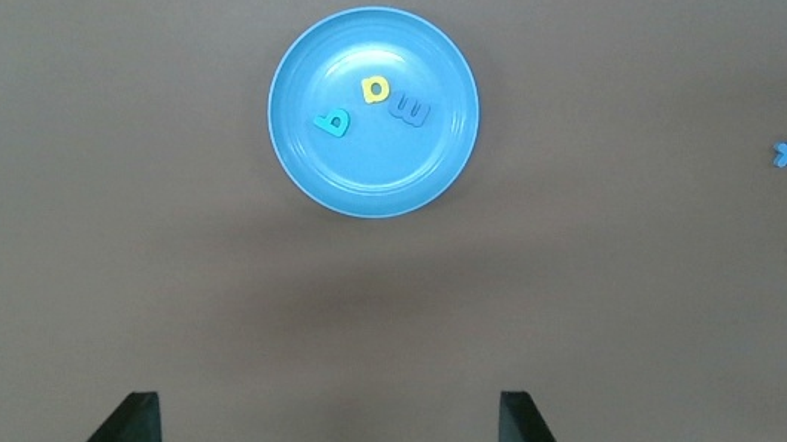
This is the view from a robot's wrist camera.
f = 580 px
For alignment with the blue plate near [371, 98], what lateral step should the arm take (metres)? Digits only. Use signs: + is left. -0.013
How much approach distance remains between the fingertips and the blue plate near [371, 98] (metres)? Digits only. 0.397
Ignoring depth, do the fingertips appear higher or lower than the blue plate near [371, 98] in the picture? lower
